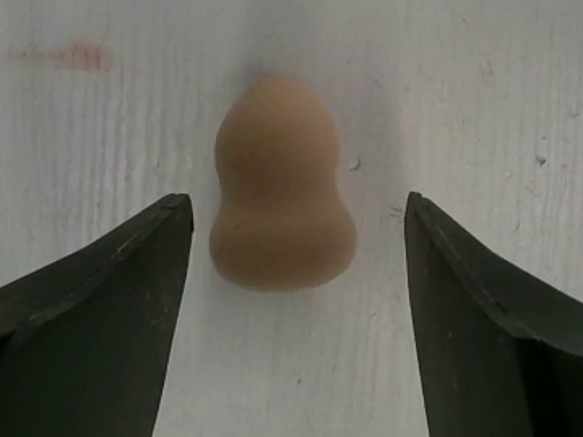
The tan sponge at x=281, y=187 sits 1.3 cm from the gripper's fingertips.
